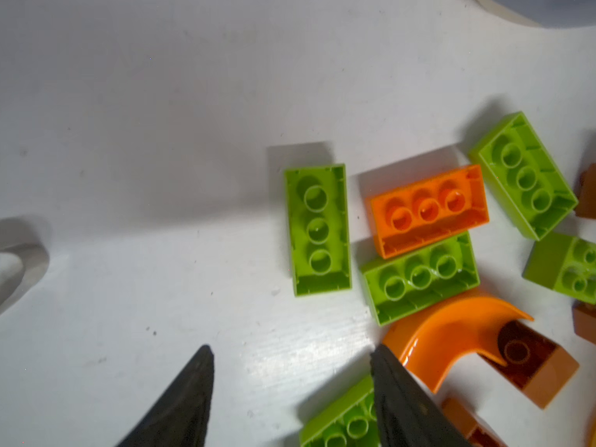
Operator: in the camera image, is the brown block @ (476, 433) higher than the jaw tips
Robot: No.
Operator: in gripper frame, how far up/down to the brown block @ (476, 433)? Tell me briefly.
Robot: Shift 9.2 cm down.
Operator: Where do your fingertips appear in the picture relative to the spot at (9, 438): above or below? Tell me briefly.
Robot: In the picture, the fingertips are above the spot at (9, 438).
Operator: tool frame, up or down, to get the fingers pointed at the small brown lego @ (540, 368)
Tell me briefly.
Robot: It's down.
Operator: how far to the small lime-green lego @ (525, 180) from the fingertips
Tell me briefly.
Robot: Around 16.0 cm, I'd say.
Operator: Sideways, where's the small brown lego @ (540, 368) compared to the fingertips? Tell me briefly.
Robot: Looks like 13.3 cm to the right.
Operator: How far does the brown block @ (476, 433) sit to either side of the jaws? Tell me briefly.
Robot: 10.9 cm to the right, roughly.
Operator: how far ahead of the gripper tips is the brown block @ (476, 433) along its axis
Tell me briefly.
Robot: Approx. 2.0 cm.
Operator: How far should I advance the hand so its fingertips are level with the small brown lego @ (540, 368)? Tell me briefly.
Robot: Approx. 2.6 cm.
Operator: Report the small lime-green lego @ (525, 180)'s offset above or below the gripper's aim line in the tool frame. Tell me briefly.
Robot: The gripper should go 3.3 cm up.
